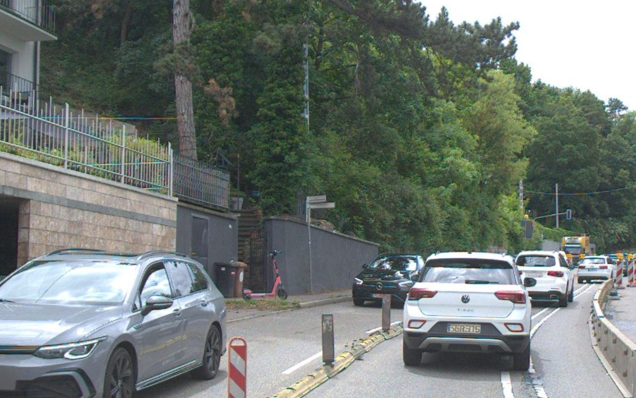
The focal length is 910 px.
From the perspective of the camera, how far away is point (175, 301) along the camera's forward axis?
9.61m

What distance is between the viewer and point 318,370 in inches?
443

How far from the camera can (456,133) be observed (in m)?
55.2

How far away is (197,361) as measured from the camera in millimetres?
10285

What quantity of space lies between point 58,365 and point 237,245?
1784 centimetres

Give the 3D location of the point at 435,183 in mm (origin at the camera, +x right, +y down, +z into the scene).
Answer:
(6517, -812, 50170)

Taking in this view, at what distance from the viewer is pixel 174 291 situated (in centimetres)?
1046

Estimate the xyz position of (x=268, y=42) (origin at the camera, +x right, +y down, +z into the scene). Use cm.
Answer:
(-134, -411, 2553)

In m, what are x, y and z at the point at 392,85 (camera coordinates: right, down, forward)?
(3.27, -4.71, 39.80)

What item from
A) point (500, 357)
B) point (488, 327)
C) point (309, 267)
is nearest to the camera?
point (488, 327)

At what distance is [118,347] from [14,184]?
30.4 feet

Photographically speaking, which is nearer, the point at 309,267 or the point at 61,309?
the point at 61,309

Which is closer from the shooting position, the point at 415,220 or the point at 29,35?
the point at 29,35

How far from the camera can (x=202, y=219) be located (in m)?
24.1

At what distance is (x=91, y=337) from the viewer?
831 cm

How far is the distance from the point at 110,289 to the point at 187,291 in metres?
0.96

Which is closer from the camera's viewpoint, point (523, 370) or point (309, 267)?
point (523, 370)

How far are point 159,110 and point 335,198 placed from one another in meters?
9.60

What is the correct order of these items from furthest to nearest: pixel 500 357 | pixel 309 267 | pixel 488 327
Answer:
pixel 309 267
pixel 500 357
pixel 488 327

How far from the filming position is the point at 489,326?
37.2 feet

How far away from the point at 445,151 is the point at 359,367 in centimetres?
4253

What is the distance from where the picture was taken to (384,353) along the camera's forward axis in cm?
1410

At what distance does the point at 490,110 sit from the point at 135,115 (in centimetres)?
3128
